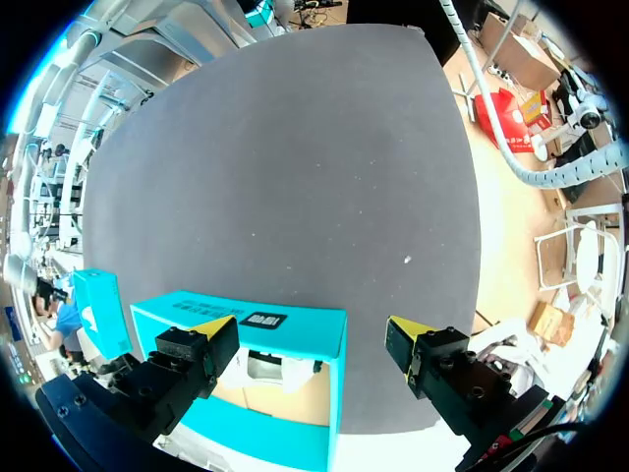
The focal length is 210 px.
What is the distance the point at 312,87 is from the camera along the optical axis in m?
0.319

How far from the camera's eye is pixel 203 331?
81 mm

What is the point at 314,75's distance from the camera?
318mm

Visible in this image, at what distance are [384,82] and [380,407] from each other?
2.077 ft

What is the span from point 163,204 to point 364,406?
63.3cm

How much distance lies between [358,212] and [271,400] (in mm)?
418

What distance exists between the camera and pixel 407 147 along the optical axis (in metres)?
0.288

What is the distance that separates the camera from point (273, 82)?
1.104 ft

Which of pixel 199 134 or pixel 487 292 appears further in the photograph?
pixel 487 292

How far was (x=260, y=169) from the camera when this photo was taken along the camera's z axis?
0.343 metres

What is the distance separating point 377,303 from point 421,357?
25.1 centimetres

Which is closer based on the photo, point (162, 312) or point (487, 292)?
point (162, 312)

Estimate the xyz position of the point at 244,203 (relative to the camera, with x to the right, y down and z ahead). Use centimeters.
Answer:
(-12.2, -6.7, 35.1)

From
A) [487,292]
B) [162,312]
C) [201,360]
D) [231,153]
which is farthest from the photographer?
[487,292]

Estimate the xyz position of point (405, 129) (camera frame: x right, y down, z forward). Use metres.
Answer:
(0.154, -0.186, 0.287)

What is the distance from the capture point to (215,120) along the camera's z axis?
367mm

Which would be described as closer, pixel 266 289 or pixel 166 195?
pixel 266 289

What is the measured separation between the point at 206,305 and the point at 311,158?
306mm

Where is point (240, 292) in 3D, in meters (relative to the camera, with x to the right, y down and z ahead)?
(-0.133, 0.095, 0.356)

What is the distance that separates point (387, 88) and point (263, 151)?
26.2cm

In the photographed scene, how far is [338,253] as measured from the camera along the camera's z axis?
1.038 ft

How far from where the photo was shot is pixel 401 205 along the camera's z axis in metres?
0.294

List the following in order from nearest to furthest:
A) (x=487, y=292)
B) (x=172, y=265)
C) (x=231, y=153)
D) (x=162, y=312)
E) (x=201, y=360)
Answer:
(x=201, y=360) → (x=162, y=312) → (x=231, y=153) → (x=172, y=265) → (x=487, y=292)
